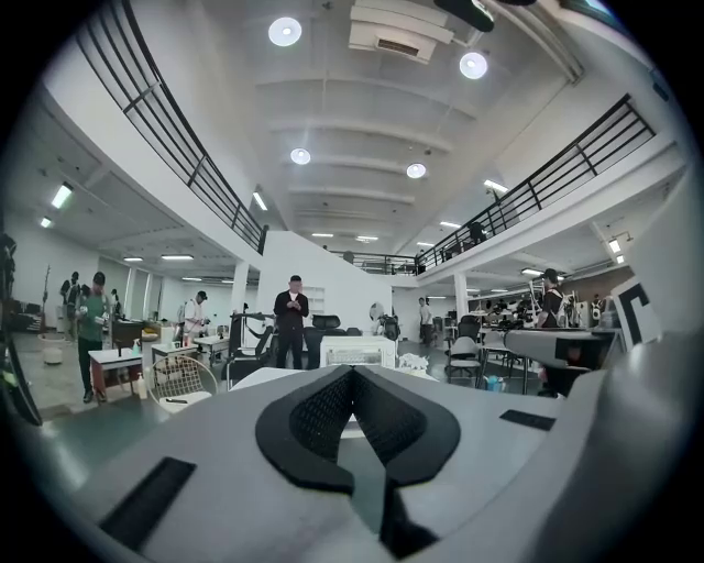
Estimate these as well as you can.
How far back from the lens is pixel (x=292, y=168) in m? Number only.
5.40
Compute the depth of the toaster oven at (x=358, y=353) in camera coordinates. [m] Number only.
0.91
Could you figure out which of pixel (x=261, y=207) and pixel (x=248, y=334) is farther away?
pixel (x=261, y=207)
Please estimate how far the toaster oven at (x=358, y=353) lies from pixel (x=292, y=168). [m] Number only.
6.94
